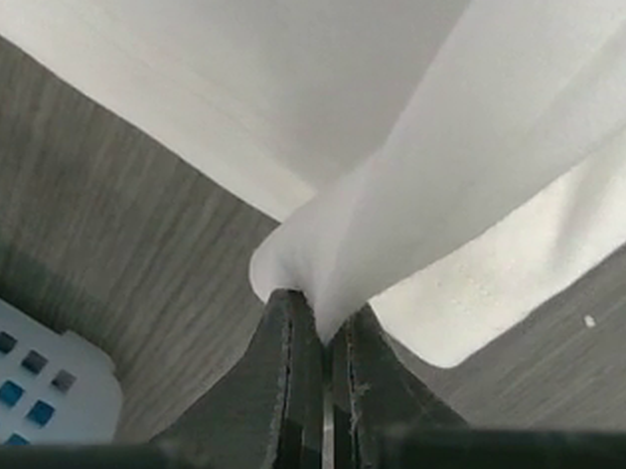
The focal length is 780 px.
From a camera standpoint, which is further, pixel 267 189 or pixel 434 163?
pixel 267 189

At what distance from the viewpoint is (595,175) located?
156 millimetres

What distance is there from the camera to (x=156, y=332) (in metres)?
0.245

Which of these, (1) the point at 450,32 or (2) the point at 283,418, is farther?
(1) the point at 450,32

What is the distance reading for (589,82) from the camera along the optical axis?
142mm

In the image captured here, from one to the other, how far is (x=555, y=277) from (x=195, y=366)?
0.403ft

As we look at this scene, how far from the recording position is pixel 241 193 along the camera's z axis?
19.5 centimetres

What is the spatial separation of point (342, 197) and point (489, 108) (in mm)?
38

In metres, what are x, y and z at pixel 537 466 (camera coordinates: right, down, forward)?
(0.010, 0.010, 0.034)

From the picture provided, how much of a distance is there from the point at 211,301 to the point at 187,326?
0.017 meters

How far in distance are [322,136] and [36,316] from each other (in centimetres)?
13.6

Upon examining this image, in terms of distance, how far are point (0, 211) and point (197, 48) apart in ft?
0.315

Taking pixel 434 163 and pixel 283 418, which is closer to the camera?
pixel 283 418

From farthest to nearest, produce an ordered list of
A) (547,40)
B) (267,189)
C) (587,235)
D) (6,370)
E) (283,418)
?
(6,370) → (267,189) → (587,235) → (547,40) → (283,418)

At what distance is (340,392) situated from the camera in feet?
0.311

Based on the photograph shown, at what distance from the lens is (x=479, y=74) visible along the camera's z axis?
15.0cm

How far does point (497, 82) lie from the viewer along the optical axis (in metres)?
0.149

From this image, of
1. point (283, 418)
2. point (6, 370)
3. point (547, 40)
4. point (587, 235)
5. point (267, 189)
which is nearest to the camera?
point (283, 418)

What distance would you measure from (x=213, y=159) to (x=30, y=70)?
0.051 metres

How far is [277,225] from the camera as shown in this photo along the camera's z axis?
0.651 feet

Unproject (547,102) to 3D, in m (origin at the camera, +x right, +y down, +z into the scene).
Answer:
(0.045, -0.025, 0.147)

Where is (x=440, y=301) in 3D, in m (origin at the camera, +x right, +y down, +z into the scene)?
(0.030, 0.016, 0.187)

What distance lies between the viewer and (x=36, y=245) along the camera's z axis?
237 mm
